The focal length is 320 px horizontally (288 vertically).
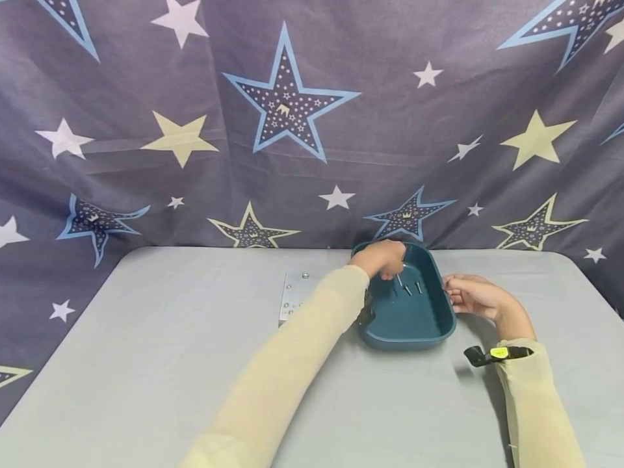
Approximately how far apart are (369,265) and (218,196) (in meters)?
0.351

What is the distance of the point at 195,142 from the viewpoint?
546 millimetres

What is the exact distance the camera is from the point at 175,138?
529 mm

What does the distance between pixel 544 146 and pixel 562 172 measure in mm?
69

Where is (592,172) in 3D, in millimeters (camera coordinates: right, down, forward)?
(519, -127, 541)

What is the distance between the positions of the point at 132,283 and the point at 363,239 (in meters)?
0.477

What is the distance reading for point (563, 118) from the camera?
49.1 centimetres

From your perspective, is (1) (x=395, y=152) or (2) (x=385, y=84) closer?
(2) (x=385, y=84)

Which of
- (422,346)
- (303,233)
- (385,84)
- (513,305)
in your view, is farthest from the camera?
(303,233)

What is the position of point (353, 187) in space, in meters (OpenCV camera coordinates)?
(0.075, -0.090, 0.553)

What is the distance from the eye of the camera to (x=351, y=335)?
0.550 m

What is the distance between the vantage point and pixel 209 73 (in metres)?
0.469

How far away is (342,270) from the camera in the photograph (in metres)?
0.431

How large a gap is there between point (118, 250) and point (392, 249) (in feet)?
1.853

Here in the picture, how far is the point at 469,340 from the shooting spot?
0.536m

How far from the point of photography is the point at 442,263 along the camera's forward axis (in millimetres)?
694

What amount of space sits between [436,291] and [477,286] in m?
0.118

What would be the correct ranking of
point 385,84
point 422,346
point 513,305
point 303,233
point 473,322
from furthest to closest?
point 303,233
point 473,322
point 422,346
point 513,305
point 385,84

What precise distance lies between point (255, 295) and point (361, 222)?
0.862ft

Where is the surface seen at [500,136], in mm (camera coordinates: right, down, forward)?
(322, -186, 514)

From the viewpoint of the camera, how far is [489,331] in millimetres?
547

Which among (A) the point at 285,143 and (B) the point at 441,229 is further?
(B) the point at 441,229

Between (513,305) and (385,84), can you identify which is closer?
(385,84)
